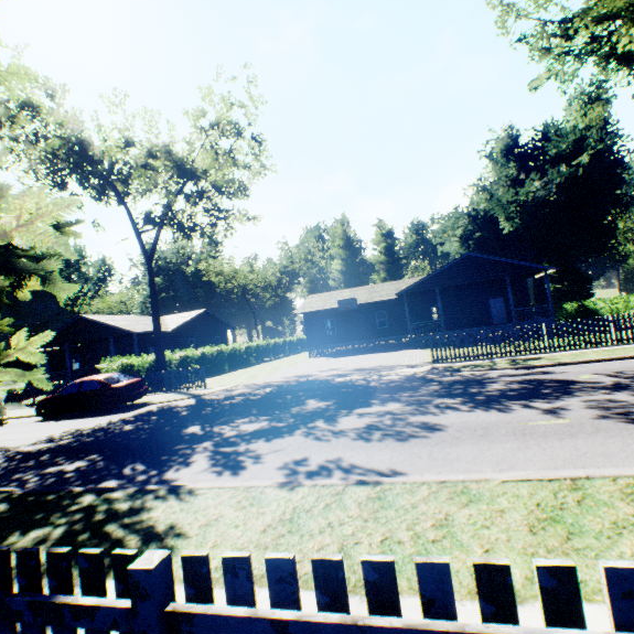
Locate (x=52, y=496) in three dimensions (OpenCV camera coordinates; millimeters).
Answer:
(-4349, 2956, 5971)

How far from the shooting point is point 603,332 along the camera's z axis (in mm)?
14501

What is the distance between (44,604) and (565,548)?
3.61 meters

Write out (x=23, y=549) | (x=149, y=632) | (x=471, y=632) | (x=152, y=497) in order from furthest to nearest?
(x=152, y=497) → (x=23, y=549) → (x=149, y=632) → (x=471, y=632)

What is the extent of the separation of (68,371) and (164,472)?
32156 mm

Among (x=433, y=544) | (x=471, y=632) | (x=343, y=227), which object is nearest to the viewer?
(x=471, y=632)

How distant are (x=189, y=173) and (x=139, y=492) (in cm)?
2163

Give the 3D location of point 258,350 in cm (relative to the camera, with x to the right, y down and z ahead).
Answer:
(-656, 373, 4021)

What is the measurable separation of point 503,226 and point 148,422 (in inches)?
1591

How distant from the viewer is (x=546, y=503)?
3636mm

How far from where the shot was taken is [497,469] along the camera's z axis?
4.84 meters

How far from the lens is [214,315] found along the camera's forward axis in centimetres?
4149

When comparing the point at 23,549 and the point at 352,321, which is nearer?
the point at 23,549

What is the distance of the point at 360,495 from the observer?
4.41 meters

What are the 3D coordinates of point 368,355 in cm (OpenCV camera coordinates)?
(410, 301, 2763)

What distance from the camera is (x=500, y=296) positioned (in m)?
30.3

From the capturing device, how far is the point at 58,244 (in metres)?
3.06

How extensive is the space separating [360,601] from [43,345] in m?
39.7

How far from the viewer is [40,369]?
170 inches

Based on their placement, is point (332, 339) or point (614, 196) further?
point (614, 196)

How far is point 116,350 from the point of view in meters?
37.1

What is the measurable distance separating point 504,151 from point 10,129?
45042mm

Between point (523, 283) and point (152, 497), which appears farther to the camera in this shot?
point (523, 283)
